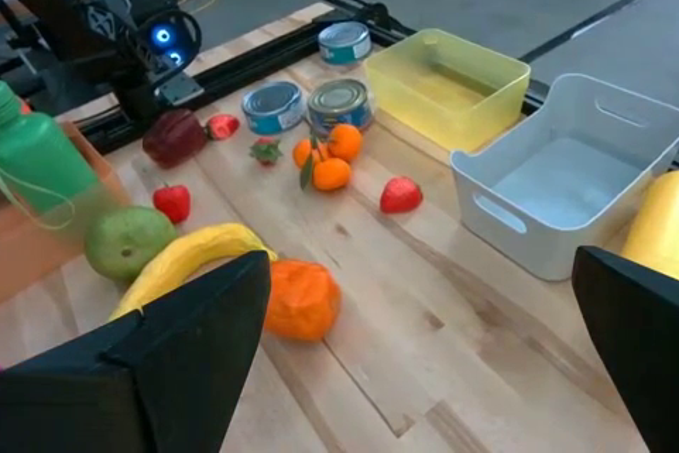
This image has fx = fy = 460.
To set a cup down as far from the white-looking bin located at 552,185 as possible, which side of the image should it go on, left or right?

left

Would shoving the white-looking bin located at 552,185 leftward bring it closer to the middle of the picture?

yes

